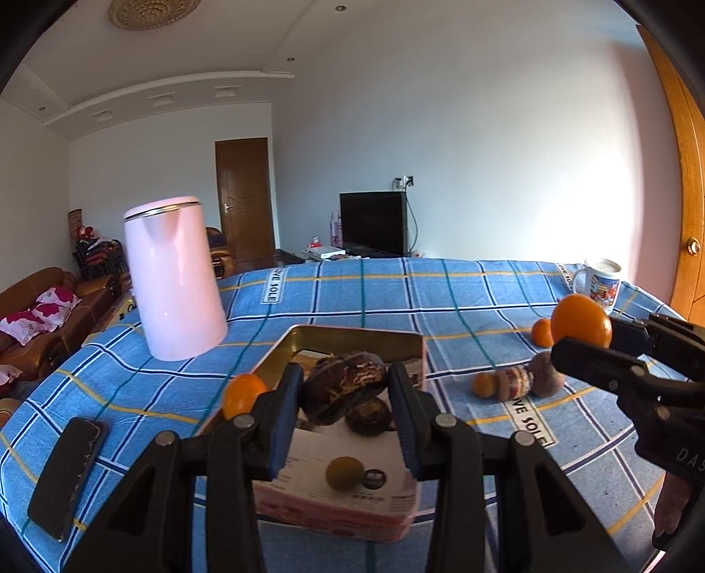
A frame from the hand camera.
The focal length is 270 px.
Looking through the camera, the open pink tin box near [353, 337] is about 0.295 metres away.
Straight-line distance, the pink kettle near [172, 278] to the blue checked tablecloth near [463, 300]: 0.446 metres.
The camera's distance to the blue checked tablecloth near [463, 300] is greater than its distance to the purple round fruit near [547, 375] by 0.231 metres.
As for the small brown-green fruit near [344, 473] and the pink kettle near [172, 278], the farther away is the pink kettle.
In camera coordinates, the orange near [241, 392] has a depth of 0.170 metres.
